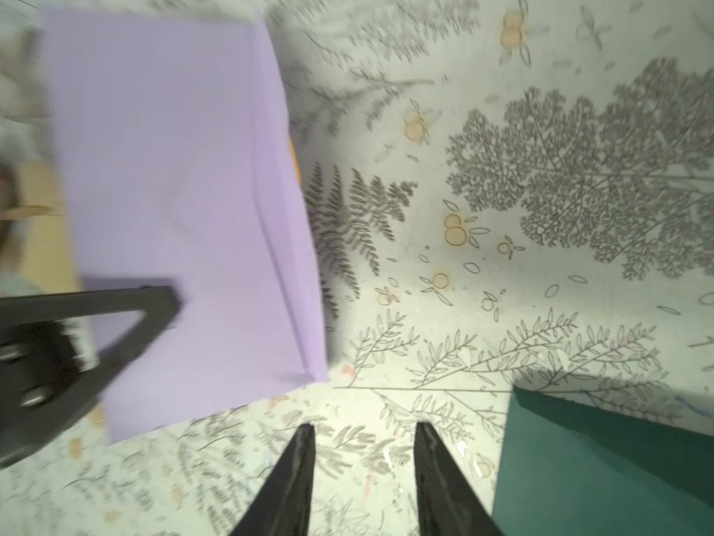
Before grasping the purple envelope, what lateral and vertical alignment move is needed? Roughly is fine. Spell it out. Left: eleven centimetres, up: nine centimetres.
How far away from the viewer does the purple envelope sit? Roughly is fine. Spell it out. Sixteen centimetres.
